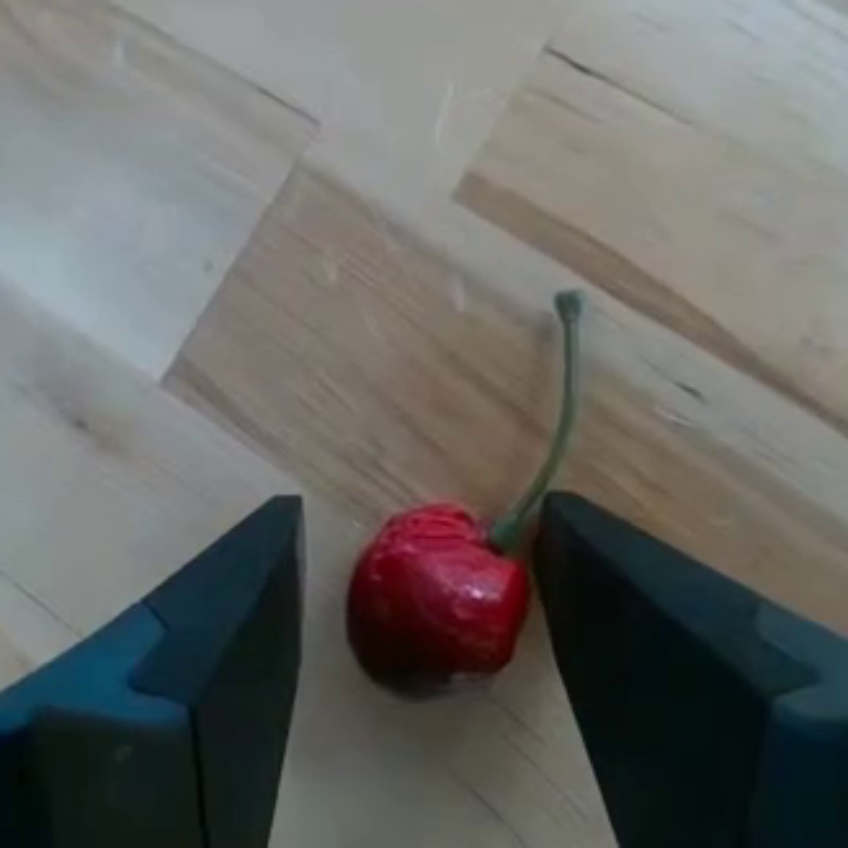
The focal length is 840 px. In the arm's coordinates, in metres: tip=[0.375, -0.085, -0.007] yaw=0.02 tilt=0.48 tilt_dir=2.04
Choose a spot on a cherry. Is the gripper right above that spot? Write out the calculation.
Cherry: at (436, 601)
Where the gripper would land: (442, 534)
Offset right in the picture: about 0.001 m
Offset up in the picture: about -0.008 m
Picture right, in the arm's axes = (cos(yaw), sin(yaw)) = (cos(0.02), sin(0.02)) = (1.000, 0.020)
Picture up, in the arm's axes = (-sin(yaw), cos(yaw)) = (-0.020, 1.000)
Move = offset right * picture right + offset up * picture up = 0.001 * (1.000, 0.020) + (-0.008) * (-0.020, 1.000) = (0.001, -0.008) m
Target = tip + move = (0.375, -0.085) + (0.001, -0.008) = (0.376, -0.093) m
Distance to move = sqrt(0.001^2 + (-0.008)^2) = 0.008 m
Lined up (within 0.02 m)? 0.008 < 0.02, so yes
